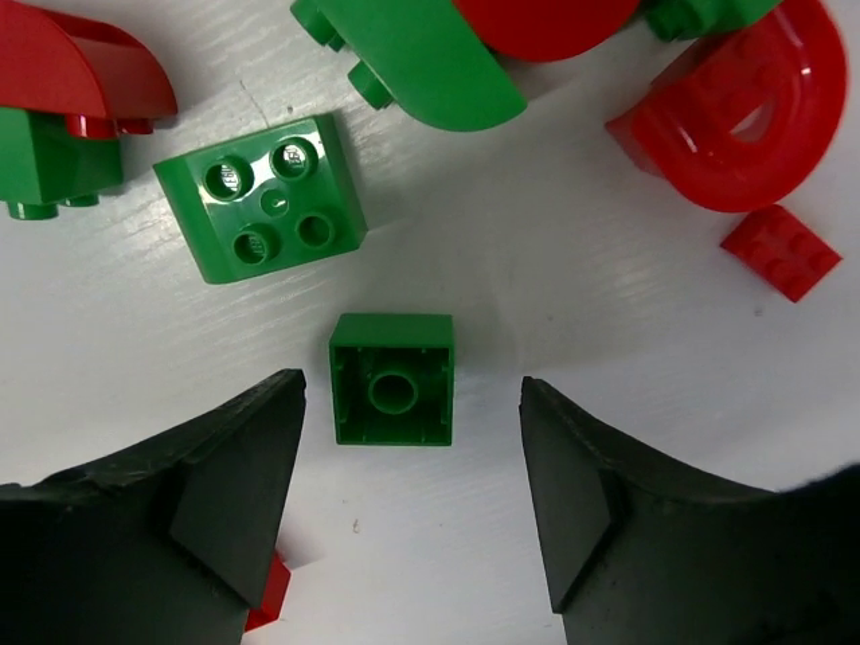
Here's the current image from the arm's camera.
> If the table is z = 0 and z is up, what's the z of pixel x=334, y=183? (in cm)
1.9 cm
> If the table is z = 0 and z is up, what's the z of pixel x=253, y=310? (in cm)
0.0 cm
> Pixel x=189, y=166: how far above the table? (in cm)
1.9 cm
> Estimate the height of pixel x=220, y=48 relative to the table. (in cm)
0.0 cm
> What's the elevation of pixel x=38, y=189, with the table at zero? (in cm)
3.1 cm
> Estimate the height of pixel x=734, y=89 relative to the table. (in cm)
1.8 cm
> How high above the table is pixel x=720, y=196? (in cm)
1.7 cm
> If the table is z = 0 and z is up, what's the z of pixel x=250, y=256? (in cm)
2.0 cm
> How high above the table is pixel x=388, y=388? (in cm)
1.7 cm
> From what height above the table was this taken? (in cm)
14.2 cm
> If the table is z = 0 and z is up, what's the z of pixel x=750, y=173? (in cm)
1.6 cm
